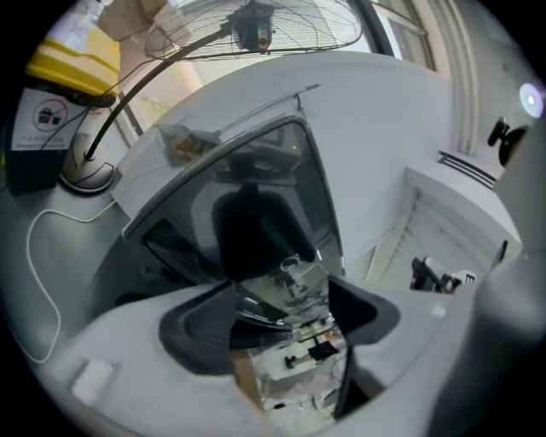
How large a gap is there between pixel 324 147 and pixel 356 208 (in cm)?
74.0

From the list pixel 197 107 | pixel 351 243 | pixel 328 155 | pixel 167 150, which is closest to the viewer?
pixel 167 150

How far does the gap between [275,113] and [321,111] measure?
0.284 m

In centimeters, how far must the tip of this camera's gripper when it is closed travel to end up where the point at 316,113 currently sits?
88.2

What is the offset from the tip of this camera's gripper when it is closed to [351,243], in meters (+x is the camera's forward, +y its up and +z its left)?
(1.422, -0.299, -0.967)

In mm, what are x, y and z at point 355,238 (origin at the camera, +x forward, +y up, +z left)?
(1487, -278, -994)

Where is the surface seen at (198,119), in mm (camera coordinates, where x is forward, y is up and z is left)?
(489, 487, 393)

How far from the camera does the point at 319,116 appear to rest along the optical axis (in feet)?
2.120

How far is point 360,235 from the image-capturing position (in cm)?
149.9

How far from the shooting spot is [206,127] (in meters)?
0.524

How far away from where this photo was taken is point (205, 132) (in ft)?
1.448

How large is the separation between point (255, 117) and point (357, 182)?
949 mm

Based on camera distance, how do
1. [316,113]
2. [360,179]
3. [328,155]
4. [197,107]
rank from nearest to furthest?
[197,107]
[316,113]
[328,155]
[360,179]

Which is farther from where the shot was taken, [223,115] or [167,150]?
[223,115]

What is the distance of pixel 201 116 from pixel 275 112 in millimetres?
384

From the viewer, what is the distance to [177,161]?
1.355 ft

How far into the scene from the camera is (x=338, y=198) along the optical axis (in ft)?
3.447

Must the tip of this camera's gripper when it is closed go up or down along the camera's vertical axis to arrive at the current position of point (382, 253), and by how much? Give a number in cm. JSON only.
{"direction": "down", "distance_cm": 54.1}

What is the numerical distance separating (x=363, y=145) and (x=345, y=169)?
0.239m

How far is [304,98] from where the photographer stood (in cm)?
56.5

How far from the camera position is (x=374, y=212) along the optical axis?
4.275ft

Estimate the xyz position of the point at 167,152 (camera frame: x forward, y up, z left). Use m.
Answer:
(0.377, 0.249, 0.423)

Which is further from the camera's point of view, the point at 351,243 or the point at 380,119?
the point at 351,243

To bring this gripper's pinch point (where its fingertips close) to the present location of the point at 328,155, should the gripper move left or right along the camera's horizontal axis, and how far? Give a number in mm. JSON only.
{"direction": "right", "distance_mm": 342}

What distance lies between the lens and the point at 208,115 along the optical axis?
499mm

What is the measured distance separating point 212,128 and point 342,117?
79.3cm

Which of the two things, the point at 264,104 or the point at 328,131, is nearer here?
the point at 264,104
